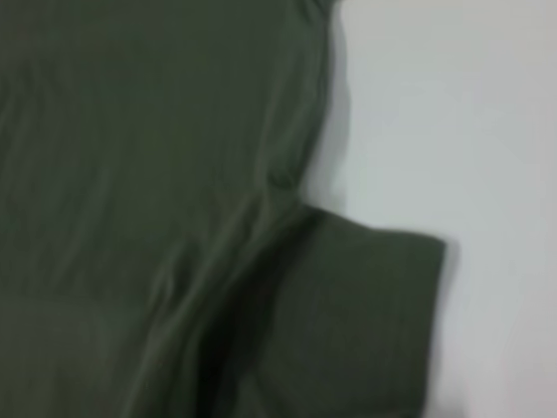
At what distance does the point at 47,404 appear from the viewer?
31.8 cm

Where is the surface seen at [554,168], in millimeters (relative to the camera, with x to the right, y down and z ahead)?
(122, -18, 269)

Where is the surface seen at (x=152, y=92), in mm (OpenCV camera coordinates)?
(-81, -75, 391)

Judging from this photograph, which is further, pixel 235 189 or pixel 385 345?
pixel 235 189

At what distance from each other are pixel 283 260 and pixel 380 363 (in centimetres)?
7.1

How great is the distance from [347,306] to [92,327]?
0.468 ft

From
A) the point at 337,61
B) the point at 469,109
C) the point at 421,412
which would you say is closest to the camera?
the point at 421,412

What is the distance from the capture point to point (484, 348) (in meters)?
0.248

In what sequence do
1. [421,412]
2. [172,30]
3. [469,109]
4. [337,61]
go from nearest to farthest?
[421,412], [469,109], [337,61], [172,30]

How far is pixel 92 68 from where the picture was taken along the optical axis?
1.395 ft

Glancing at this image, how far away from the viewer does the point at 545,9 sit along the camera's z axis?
12.02 inches

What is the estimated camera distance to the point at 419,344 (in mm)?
259

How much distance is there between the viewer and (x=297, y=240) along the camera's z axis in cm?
30.3

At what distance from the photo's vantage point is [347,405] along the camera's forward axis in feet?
0.853

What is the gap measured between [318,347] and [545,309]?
97mm

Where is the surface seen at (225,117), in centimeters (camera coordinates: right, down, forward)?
(-3.2, -5.4, 35.7)

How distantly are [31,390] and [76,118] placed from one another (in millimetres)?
179

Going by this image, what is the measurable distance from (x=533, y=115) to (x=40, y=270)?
0.931ft

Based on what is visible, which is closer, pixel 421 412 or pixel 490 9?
pixel 421 412

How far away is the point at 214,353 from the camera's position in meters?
0.293

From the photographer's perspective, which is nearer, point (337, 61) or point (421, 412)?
point (421, 412)

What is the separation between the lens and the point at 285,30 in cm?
36.6

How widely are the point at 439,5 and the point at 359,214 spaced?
128 mm
